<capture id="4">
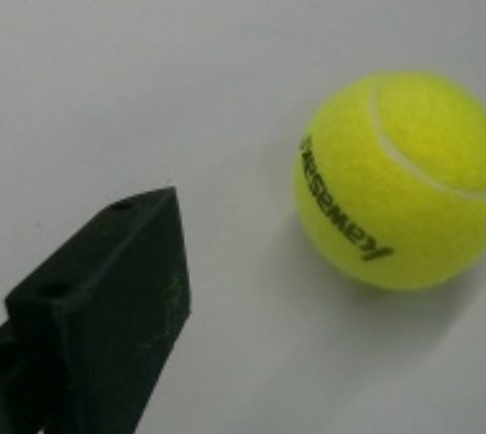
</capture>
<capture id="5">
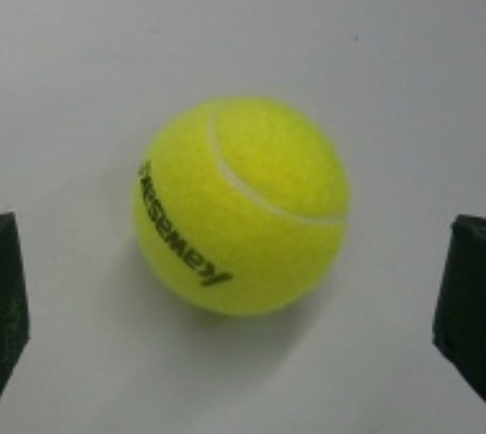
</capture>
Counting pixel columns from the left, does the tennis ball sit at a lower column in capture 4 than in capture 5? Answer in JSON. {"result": "no"}
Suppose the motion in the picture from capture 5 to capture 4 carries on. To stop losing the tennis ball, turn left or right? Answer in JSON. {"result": "right"}
